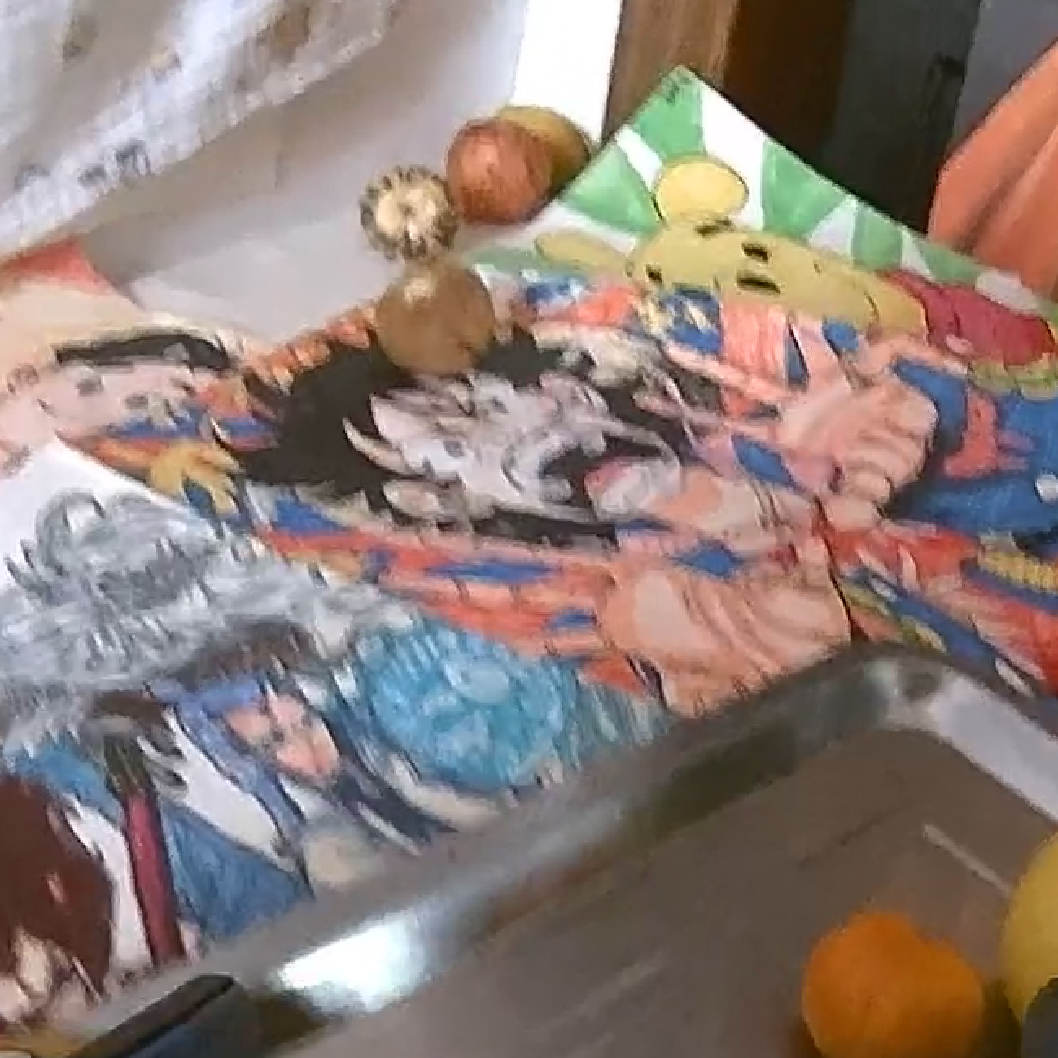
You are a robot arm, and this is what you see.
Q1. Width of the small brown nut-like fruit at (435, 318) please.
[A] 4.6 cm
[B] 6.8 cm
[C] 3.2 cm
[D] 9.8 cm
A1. A

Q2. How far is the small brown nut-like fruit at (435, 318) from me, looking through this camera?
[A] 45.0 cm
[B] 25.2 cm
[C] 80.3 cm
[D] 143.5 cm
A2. A

